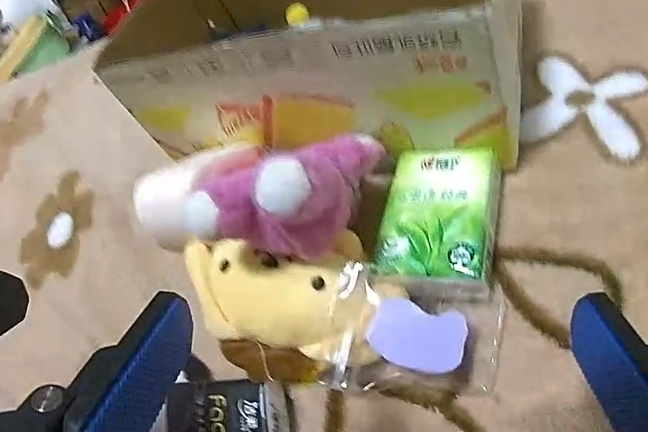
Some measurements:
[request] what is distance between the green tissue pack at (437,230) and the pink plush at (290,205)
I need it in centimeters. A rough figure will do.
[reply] 8 cm.
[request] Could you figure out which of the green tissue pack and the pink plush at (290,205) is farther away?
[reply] The green tissue pack.
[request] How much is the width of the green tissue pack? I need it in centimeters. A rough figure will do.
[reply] 5 cm.
